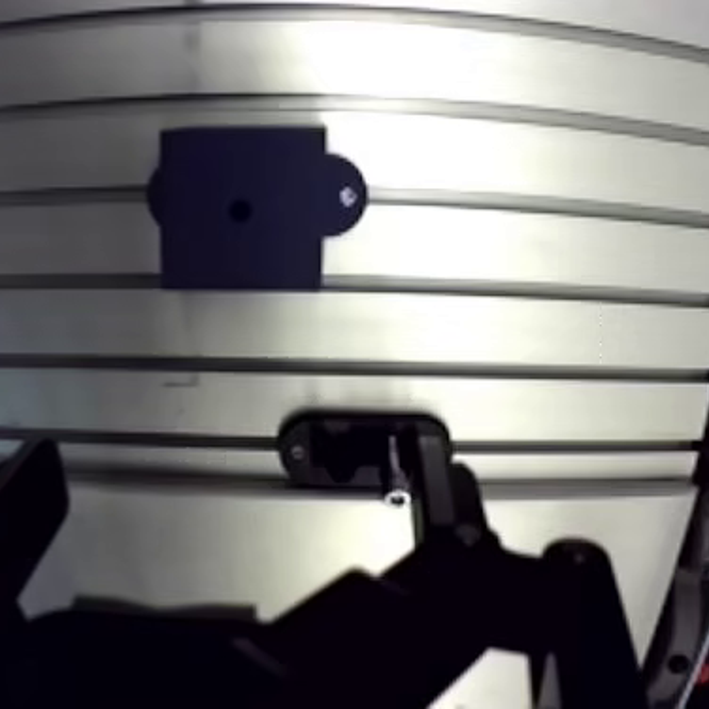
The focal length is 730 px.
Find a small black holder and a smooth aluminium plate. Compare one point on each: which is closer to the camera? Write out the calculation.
Small black holder: pixel (253, 193), depth ≈ 31.3 cm
Smooth aluminium plate: pixel (419, 153), depth ≈ 37.5 cm
Depths: 31.3 < 37.5
Closer to the camera: small black holder
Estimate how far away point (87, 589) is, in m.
0.459
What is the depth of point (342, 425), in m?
0.423
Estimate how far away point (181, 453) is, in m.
0.436
